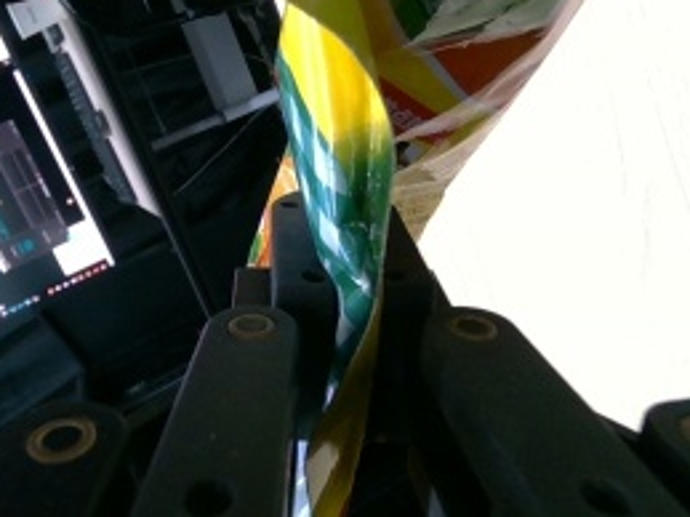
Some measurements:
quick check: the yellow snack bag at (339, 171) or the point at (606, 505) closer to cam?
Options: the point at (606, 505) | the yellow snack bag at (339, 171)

the point at (606, 505)

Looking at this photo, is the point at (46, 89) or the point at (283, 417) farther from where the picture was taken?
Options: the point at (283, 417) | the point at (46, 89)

the point at (46, 89)

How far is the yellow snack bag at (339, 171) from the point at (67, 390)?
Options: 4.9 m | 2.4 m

2.4 m

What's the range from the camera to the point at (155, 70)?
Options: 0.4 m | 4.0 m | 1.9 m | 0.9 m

1.9 m

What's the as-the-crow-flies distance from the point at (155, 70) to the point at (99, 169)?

0.4 m

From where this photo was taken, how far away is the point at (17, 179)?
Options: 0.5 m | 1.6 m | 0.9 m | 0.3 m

1.6 m

